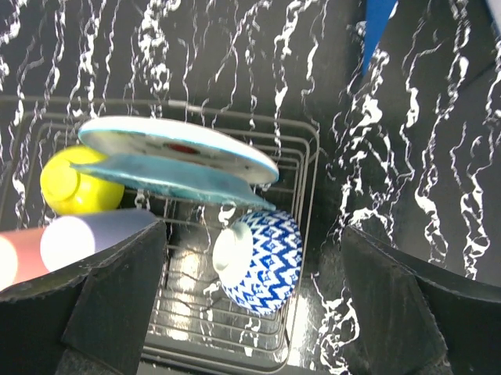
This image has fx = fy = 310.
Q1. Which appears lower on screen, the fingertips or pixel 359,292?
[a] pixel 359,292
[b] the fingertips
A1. a

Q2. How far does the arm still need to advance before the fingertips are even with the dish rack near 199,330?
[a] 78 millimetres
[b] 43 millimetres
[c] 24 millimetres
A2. b

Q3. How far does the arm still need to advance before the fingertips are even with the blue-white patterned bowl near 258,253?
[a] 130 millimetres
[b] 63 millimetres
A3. b

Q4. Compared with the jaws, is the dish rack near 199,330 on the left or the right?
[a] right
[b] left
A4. b

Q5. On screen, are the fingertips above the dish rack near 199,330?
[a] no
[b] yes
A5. b

